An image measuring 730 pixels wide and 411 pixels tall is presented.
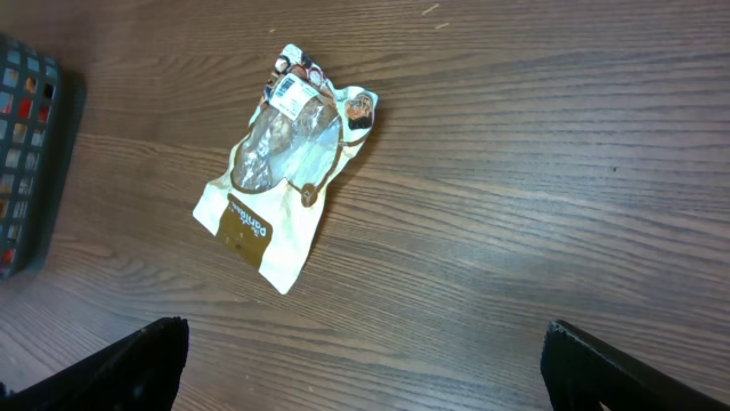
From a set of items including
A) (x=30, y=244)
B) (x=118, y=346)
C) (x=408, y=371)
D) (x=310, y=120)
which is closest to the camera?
(x=118, y=346)

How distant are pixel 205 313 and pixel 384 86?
0.33 m

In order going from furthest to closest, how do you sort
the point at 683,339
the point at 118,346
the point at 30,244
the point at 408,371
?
the point at 30,244, the point at 408,371, the point at 683,339, the point at 118,346

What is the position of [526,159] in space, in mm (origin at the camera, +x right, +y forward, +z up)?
(140, 312, 38)

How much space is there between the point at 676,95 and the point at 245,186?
390 millimetres

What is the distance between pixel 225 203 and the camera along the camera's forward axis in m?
0.43

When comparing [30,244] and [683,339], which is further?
[30,244]

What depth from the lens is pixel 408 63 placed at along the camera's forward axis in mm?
366

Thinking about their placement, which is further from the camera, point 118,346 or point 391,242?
point 391,242

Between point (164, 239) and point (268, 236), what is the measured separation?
0.18 m

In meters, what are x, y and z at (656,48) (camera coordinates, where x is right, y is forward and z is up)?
(0.227, 0.282, 0.119)

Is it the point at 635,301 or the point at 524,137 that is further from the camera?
the point at 524,137

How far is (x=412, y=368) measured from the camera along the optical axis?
0.33m

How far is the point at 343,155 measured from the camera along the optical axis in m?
0.36

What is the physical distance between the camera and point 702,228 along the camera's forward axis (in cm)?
26.0

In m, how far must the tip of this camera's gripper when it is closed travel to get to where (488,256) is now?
0.25

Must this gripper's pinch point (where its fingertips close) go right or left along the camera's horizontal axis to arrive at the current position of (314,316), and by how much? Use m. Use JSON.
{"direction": "left", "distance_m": 0.048}

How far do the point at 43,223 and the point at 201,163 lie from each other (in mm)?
340

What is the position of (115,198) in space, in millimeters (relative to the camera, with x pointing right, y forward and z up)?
(-358, 535, 8)

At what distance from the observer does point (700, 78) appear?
0.27m

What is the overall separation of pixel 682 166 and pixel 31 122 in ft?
2.53

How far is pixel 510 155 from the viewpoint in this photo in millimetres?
318

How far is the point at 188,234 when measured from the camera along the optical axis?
1.526 feet

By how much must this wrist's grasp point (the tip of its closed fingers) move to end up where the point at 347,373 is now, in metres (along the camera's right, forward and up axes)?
(-0.014, 0.264, -0.130)

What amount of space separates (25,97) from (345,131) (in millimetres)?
498

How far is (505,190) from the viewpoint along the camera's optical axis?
0.32m

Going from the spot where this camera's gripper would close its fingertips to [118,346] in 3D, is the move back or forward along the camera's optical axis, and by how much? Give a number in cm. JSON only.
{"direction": "back", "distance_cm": 2.0}
